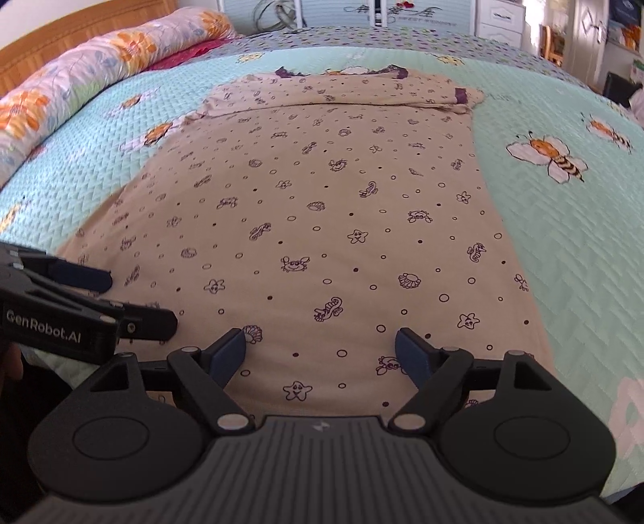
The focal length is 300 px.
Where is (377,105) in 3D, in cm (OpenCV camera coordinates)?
(7.3, -21.2, 36.1)

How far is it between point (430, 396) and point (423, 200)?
0.183 meters

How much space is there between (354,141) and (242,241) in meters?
0.163

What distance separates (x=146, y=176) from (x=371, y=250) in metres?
0.277

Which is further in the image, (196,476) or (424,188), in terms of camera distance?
(424,188)

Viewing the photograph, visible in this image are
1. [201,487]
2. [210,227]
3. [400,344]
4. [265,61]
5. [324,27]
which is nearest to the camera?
[201,487]

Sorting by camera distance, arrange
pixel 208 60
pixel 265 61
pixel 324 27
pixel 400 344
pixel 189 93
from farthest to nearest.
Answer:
1. pixel 324 27
2. pixel 208 60
3. pixel 265 61
4. pixel 189 93
5. pixel 400 344

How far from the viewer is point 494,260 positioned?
0.177m

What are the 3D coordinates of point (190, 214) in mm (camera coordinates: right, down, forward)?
(-113, -42, 234)

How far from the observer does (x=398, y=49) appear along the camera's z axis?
2.268 feet

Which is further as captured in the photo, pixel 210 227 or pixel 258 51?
pixel 258 51

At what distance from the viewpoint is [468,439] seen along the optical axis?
0.048 meters

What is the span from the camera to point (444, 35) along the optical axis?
95.6 cm

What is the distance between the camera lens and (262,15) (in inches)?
72.19

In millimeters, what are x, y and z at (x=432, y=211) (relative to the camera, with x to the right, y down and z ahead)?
(82, -39, 213)

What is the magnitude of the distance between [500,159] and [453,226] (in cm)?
14.0

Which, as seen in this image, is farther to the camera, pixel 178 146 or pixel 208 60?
pixel 208 60

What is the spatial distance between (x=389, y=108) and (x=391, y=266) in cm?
26.4

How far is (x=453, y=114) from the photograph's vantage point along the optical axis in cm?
33.4

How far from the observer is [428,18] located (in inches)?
62.82

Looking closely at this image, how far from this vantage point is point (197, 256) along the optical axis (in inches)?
7.86

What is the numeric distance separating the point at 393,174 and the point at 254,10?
263.6 cm

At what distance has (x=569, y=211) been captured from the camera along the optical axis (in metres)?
0.209
